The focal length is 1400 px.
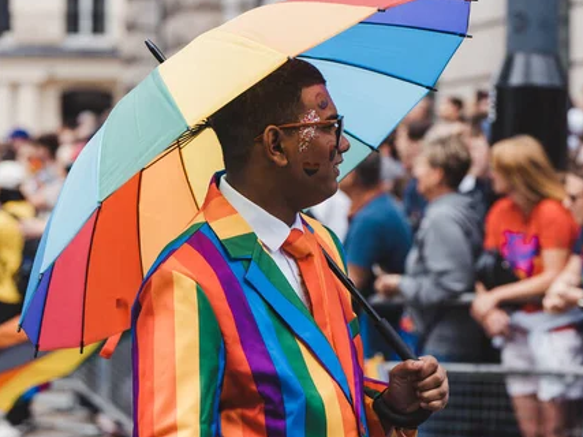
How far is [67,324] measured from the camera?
3080 millimetres

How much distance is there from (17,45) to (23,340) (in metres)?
37.1

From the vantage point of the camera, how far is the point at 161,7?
74.5 feet

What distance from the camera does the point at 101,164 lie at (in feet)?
9.24

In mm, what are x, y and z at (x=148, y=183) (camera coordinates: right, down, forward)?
(-329, -80, 3213)

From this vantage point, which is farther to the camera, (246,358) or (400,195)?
(400,195)

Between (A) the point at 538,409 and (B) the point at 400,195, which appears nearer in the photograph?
(A) the point at 538,409

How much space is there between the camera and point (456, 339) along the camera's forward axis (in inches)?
260

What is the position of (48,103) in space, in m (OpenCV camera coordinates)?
(-7.73, -3.67, 44.62)

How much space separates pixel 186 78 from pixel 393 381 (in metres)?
0.78

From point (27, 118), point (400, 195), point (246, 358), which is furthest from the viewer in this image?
point (27, 118)

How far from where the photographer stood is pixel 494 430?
6.43 meters

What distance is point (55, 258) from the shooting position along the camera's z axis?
9.30ft

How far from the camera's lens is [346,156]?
137 inches

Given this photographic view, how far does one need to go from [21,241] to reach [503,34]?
4.88 m

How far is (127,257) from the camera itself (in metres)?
3.16

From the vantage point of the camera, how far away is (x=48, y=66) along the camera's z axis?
143ft

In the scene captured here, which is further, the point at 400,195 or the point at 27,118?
the point at 27,118

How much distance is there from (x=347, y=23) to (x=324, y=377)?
0.68m

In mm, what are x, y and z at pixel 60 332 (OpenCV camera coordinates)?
(-503, 248, 3063)

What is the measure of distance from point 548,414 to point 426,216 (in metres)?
1.08

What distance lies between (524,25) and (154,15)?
55.3 ft

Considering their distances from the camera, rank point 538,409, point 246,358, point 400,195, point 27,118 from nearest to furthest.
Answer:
point 246,358 < point 538,409 < point 400,195 < point 27,118
